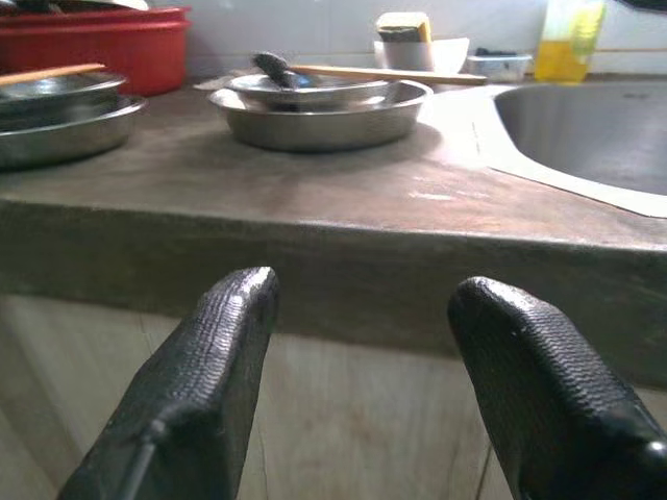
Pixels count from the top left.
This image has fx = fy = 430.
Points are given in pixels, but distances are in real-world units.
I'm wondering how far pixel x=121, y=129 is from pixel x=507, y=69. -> 0.511 m
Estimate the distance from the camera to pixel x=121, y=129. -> 0.352 m
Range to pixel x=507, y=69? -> 0.596 m
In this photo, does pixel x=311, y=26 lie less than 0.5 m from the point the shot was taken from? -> no
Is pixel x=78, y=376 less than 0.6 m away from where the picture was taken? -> yes
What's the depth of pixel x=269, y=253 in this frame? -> 0.231 m
